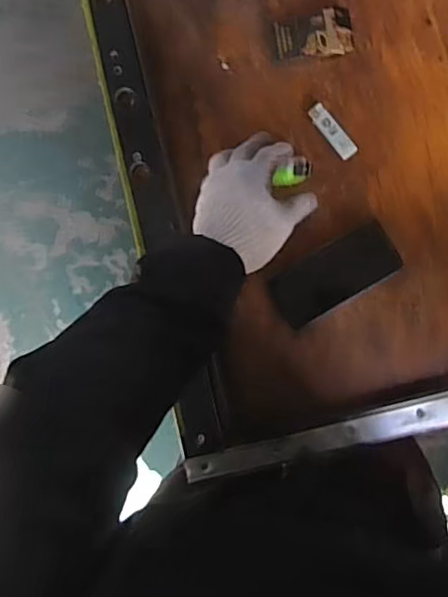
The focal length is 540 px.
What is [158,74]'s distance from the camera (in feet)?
2.236

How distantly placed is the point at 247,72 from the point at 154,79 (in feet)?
0.396

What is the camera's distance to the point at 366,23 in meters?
0.646

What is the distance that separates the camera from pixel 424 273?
639mm

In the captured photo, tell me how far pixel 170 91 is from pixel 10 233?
3.274 ft

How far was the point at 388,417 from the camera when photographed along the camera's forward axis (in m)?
0.643

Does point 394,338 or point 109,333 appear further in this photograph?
point 394,338

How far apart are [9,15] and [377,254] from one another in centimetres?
142.8

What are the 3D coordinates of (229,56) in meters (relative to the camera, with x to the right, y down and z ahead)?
(0.007, -0.315, 0.676)

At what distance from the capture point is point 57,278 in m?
1.491

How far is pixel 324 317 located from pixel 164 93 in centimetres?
35.1

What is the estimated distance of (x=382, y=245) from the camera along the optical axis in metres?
0.644

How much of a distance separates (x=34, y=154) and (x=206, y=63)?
0.970m

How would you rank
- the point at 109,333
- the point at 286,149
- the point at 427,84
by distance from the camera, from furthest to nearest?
the point at 427,84 > the point at 286,149 > the point at 109,333

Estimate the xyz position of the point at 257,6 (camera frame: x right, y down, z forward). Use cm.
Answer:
(4.3, -38.3, 66.9)

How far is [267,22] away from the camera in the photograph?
2.189ft

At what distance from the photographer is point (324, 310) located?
0.658 m

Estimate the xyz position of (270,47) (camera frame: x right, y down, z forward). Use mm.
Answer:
(61, -325, 666)

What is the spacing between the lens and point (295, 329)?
2.167 ft

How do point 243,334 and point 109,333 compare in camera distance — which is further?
point 243,334

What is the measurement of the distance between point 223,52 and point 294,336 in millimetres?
378

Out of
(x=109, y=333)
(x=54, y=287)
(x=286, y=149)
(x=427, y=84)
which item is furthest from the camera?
(x=54, y=287)

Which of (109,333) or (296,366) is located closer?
(109,333)
